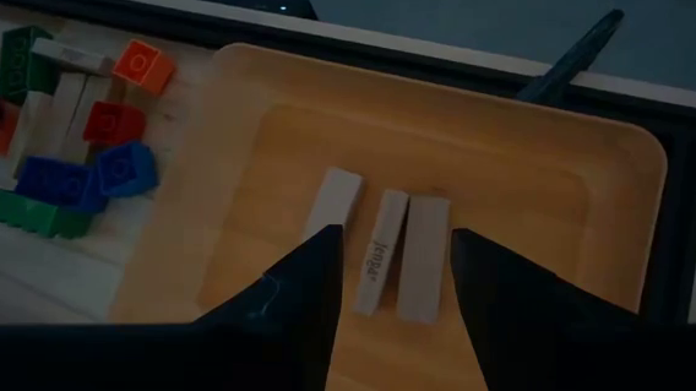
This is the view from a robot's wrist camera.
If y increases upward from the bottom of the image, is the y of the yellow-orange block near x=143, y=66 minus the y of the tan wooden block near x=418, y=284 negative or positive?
Positive.

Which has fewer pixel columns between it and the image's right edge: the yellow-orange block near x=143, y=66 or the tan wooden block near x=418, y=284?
The tan wooden block.

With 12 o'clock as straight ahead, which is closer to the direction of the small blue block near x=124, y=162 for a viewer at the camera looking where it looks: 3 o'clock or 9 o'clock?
9 o'clock.

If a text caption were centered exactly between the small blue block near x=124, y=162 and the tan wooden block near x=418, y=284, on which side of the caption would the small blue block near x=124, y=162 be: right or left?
Left.

